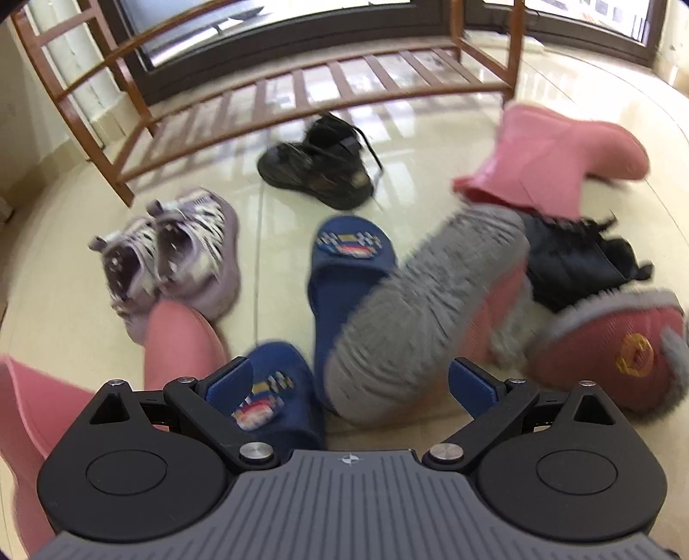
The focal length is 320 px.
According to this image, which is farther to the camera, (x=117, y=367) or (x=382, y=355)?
(x=117, y=367)

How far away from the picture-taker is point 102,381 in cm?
29.3

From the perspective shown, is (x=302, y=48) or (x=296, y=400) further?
(x=302, y=48)

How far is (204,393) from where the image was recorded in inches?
3.68

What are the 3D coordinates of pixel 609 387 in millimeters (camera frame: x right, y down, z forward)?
(199, 81, 182)

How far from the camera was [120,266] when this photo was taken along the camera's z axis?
298 millimetres

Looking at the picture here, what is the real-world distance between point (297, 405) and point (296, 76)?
0.55 m

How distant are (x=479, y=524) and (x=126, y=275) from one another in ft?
1.24

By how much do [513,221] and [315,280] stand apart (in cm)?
16.6

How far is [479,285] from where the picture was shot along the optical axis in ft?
0.65

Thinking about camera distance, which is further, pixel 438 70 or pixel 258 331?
pixel 438 70

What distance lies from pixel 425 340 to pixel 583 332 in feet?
0.39

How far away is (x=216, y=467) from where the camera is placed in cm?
5.2

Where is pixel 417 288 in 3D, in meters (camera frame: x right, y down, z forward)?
(0.045, 0.003, 0.222)

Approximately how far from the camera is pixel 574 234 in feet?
0.77

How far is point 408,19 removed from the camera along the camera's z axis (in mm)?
620

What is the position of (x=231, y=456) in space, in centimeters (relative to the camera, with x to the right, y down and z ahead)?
(-2.5, 3.6, 5.8)

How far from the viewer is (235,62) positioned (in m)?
0.67

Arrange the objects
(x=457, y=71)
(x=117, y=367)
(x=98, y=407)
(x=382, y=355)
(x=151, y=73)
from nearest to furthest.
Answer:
1. (x=98, y=407)
2. (x=382, y=355)
3. (x=117, y=367)
4. (x=457, y=71)
5. (x=151, y=73)

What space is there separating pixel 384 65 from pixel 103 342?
0.62 metres

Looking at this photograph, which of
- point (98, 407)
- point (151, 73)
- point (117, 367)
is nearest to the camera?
point (98, 407)

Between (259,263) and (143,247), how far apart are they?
0.14 meters

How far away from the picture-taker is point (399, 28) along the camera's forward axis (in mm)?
645
